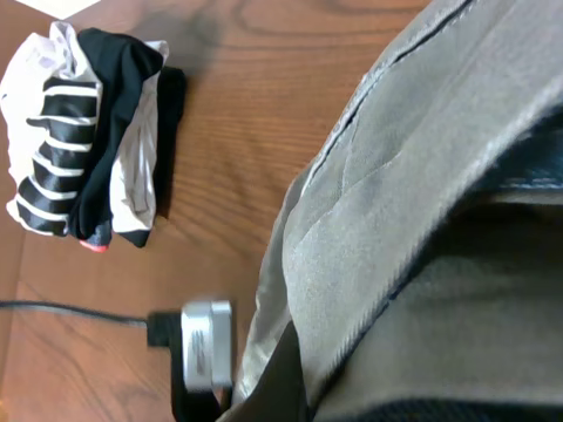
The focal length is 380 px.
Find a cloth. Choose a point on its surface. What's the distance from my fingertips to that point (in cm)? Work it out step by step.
Where the fingertips would meet: at (321, 349), depth ≈ 9.5 cm
Cloth: at (51, 86), depth ≈ 35.6 cm
Forward = object depth - fingertip depth = 35.6 - 9.5 = 26.1 cm
Right of the fingertips ≈ -25.7 cm
Down from the fingertips ≈ -15.1 cm
Distance = √(forward² + right² + down²) = √(26.1² + (-25.7)² + (-15.1)²) = 39.6 cm
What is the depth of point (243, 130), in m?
0.374
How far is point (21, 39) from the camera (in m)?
0.728
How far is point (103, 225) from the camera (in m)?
0.431
